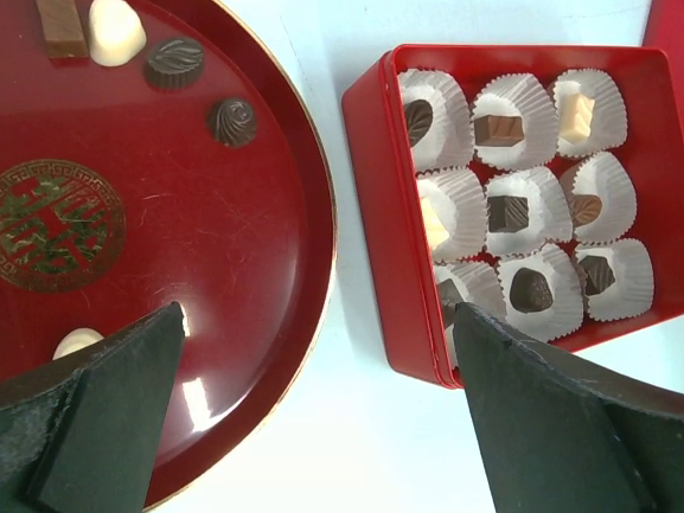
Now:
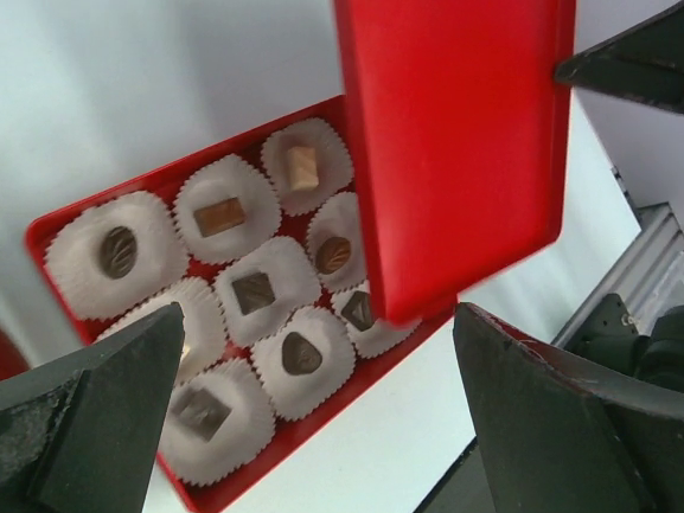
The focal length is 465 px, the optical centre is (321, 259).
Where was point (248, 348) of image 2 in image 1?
[497, 259]
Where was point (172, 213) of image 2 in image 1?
[470, 105]
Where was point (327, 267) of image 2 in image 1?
[577, 217]
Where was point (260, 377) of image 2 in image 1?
[502, 290]
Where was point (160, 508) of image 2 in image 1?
[373, 379]
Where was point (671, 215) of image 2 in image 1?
out of view
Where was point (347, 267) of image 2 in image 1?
[593, 225]
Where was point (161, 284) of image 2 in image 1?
[441, 167]
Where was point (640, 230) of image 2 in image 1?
out of view
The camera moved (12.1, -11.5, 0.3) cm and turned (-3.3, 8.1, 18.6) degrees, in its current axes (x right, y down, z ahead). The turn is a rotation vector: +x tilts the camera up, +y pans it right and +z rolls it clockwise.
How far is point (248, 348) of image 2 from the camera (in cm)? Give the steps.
Same point in image 1: (497, 259)
Lens distortion: small
Without the rotation = (497, 259) rotated by (3.3, -8.1, -18.6) degrees = (414, 189)
Disparity in x = 414 - 248 = 166 px
Pixels from centre = 414 - 321 = 93 px
Depth = (focal length · move right - pixels from centre · move ahead) / disparity = (465 · 12.1 - 93 · 0.3) / 166 = (5626.5 - 27.9) / 166 = 5598.6 / 166 = 33.7 cm
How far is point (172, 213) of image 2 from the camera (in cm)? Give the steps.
Same point in image 1: (470, 105)
Lens distortion: small
Without the rotation = (470, 105) rotated by (3.3, -8.1, -18.6) degrees = (344, 50)
Disparity in x = 344 - 172 = 172 px
Pixels from centre = 344 - 321 = 23 px
Depth = (focal length · move right - pixels from centre · move ahead) / disparity = (465 · 12.1 - 23 · 0.3) / 172 = (5626.5 - 6.9) / 172 = 5619.6 / 172 = 32.7 cm
